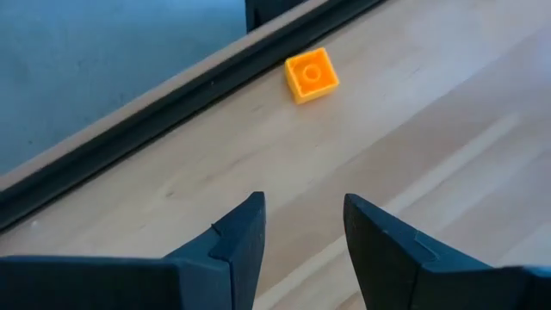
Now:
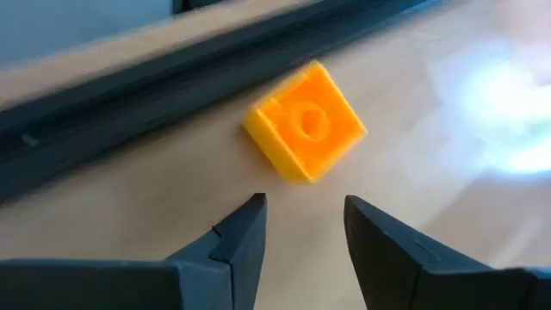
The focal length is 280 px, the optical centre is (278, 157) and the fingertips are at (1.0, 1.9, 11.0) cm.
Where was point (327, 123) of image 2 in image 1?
[320, 73]
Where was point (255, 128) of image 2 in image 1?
[287, 77]
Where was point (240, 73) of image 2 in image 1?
[278, 55]
